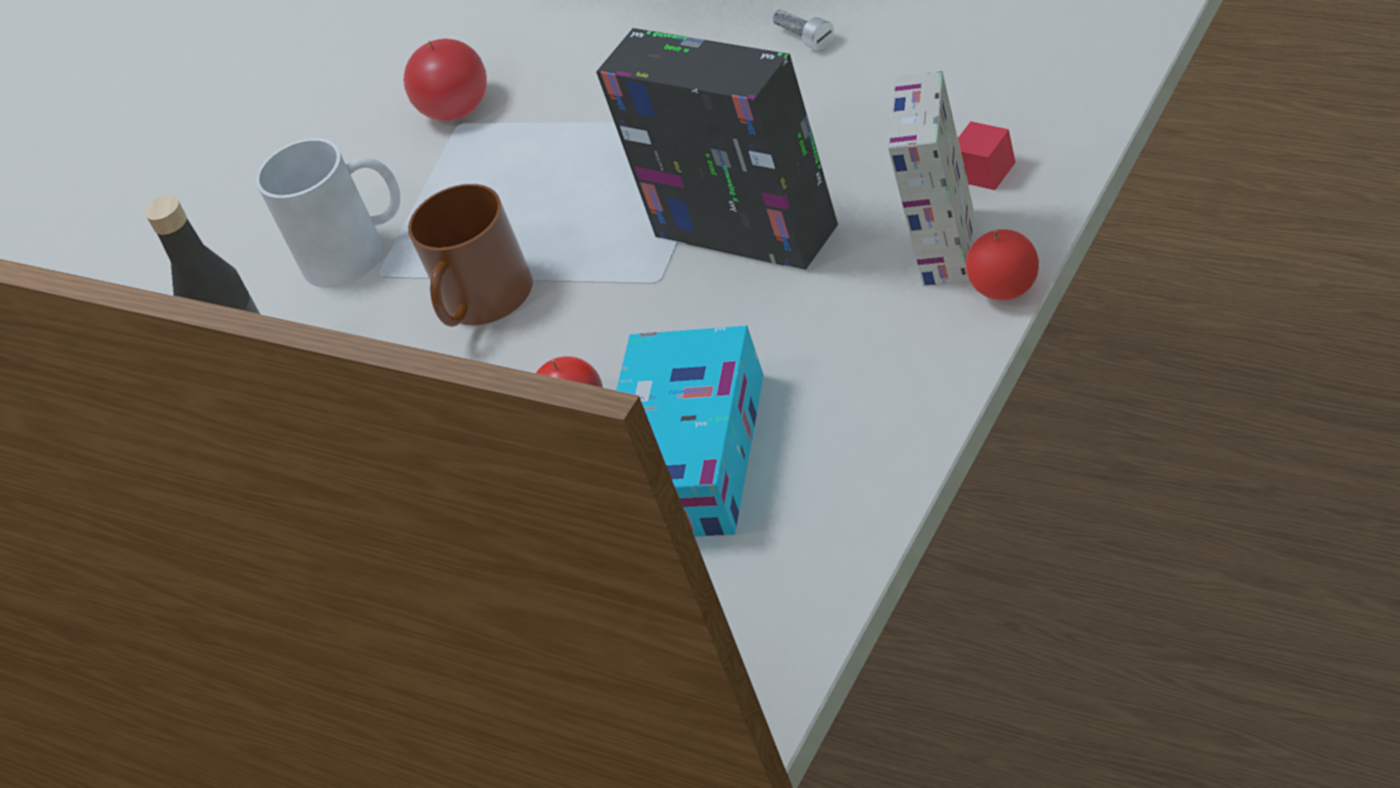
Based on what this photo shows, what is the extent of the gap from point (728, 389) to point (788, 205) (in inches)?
7.87

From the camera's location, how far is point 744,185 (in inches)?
75.98

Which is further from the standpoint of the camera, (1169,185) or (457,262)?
(1169,185)

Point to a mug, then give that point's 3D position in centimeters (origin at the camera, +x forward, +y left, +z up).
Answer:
(474, 266), at (198.6, 19.7, 11.2)

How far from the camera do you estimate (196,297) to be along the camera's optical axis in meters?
1.921

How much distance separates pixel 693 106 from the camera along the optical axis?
188.8 cm

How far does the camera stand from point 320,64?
239.4cm

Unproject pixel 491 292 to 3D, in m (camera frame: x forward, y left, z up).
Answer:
(2.010, 0.185, 0.090)

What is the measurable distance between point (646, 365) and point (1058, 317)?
141.8cm

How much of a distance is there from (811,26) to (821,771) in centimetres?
98.2

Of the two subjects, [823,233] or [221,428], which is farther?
[823,233]

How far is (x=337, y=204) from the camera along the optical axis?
6.801 ft

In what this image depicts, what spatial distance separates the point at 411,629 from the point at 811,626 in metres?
0.297

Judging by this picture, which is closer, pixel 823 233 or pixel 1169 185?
pixel 823 233

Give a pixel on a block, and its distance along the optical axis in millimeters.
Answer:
[986, 154], 1963 millimeters

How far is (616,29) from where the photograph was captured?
230.2 cm

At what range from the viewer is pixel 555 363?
187.9cm

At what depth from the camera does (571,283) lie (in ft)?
6.708

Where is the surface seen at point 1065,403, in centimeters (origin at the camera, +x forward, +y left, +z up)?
(304.6, -49.1, -1.3)
